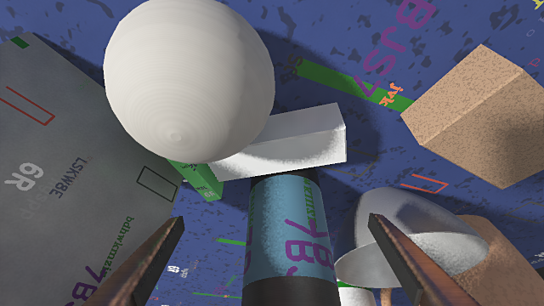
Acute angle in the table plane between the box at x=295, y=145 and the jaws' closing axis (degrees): 12
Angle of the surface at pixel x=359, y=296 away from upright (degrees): 0
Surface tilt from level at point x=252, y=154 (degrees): 0
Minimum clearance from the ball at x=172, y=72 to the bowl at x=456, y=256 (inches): 3.6
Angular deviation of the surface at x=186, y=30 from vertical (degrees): 27
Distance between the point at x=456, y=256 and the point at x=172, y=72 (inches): 8.3
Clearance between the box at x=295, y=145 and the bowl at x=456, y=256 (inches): 1.7
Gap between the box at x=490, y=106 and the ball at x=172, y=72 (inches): 2.9
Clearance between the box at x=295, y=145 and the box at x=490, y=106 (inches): 1.3
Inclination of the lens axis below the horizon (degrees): 45
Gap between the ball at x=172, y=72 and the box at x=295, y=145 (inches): 0.4
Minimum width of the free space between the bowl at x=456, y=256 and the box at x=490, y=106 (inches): 1.0
